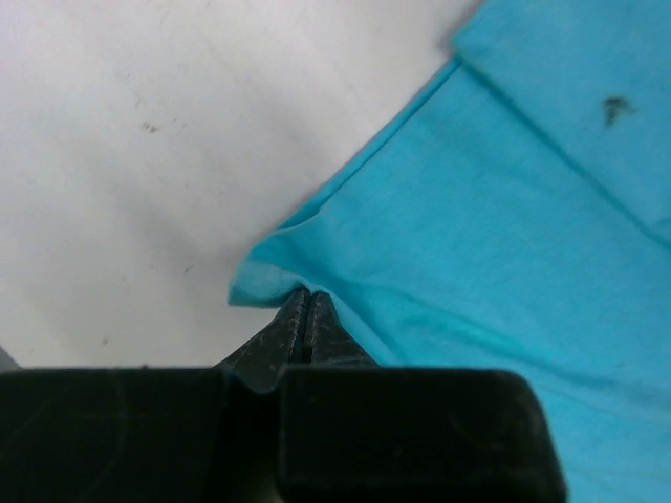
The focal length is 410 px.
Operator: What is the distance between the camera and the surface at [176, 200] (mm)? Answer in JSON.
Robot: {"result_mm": 183}
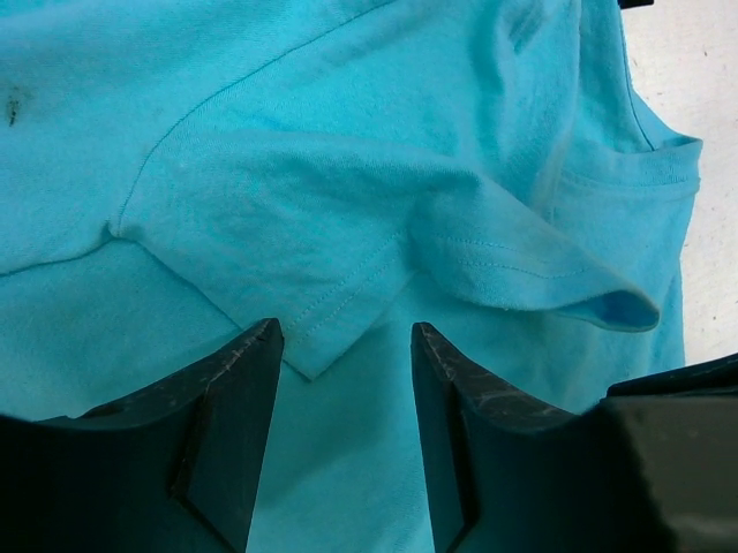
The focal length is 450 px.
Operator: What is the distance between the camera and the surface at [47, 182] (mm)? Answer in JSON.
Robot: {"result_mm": 125}
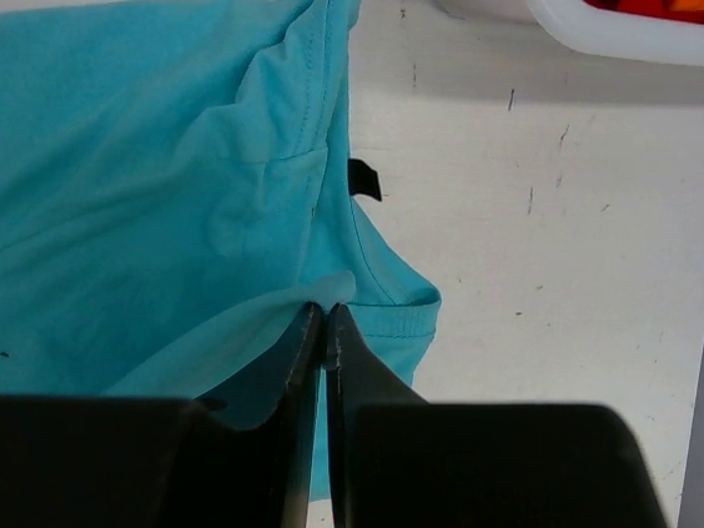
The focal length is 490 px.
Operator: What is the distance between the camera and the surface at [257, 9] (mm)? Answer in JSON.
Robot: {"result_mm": 198}
